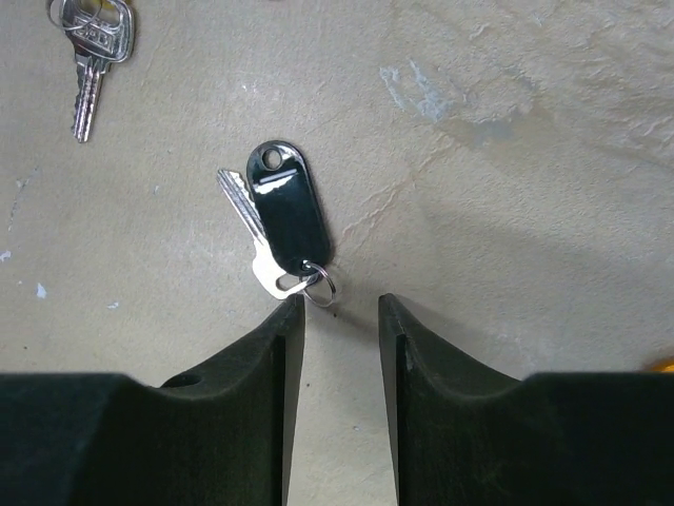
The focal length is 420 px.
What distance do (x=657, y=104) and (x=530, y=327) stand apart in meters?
0.078

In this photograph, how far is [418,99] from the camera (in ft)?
0.426

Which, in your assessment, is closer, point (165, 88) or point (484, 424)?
point (484, 424)

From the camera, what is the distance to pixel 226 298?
6.55 inches

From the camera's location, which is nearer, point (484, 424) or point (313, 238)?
point (484, 424)

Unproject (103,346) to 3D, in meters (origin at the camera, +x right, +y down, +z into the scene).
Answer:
(-0.110, 0.040, 0.187)

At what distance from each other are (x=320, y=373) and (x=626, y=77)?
14.3cm

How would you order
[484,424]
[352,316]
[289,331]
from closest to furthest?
1. [484,424]
2. [289,331]
3. [352,316]

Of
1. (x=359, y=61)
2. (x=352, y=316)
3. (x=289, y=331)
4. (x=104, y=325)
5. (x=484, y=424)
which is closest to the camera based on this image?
(x=484, y=424)

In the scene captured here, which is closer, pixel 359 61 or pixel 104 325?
pixel 359 61

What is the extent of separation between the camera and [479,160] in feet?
0.433

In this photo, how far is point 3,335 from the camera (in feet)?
0.648

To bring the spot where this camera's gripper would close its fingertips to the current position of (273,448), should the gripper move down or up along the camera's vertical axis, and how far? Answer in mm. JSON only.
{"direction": "down", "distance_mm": 21}

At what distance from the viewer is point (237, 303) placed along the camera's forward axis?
166 mm

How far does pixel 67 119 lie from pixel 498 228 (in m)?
0.164

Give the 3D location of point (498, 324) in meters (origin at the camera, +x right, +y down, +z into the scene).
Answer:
(0.055, 0.023, 0.147)

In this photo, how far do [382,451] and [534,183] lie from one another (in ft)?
0.401

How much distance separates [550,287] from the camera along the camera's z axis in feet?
0.458

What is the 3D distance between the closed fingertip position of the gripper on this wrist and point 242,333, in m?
0.048

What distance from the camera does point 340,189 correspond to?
0.471 ft

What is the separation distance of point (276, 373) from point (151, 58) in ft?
0.403

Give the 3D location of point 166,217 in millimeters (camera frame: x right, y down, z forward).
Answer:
(-69, -16, 161)

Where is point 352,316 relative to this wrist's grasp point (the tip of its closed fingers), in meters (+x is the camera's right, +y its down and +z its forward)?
(0.004, 0.006, 0.008)

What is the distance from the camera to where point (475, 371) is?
78 millimetres

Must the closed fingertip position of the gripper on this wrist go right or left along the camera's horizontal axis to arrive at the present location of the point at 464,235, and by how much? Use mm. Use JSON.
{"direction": "right", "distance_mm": 42}

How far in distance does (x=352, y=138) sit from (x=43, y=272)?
15.0 centimetres

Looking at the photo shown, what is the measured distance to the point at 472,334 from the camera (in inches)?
5.92
